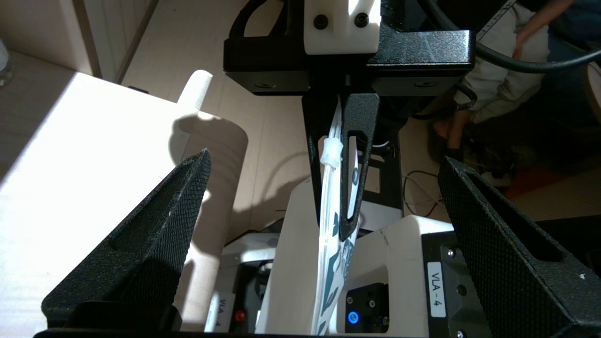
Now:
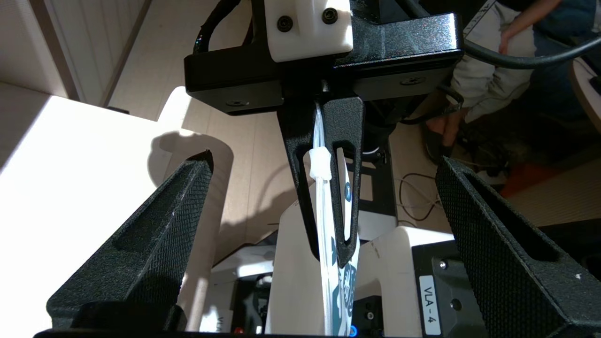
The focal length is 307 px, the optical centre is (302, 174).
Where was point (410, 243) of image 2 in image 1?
[420, 231]
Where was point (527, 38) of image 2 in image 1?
[541, 40]
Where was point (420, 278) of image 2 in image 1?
[429, 264]
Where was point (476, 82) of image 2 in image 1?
[487, 84]
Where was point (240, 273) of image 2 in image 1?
[243, 258]
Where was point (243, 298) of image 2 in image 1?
[246, 283]
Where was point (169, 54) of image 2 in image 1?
[183, 37]
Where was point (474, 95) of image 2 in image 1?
[484, 97]
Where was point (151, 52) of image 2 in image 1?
[164, 36]
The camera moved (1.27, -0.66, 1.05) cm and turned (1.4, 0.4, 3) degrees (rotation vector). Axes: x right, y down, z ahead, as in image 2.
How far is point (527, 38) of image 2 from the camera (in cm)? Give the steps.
Same point in image 1: (541, 40)
Lens distortion: small
With the camera's turn undone = (541, 40) rotated by (-1.4, -0.4, -3) degrees = (528, 37)
Disparity in x = 528 − 527 = 1 px, too small to triangulate
Depth by eye ≈ 131.2 cm
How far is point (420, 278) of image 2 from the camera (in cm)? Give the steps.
Same point in image 1: (429, 264)
Lens distortion: small
With the camera's turn undone = (429, 264) rotated by (-1.4, -0.4, -3) degrees = (432, 265)
Disparity in y = 265 − 278 = -13 px
Pixels from centre = 265 − 174 = 91 px
Depth = (focal length × move down − pixels from centre × move ahead) ÷ disparity = (307 × (-0.66) − 91 × 1.05) ÷ (-13) = (-202.62 − 95.55) ÷ (-13) = -298.17 ÷ (-13) = 22.9 cm
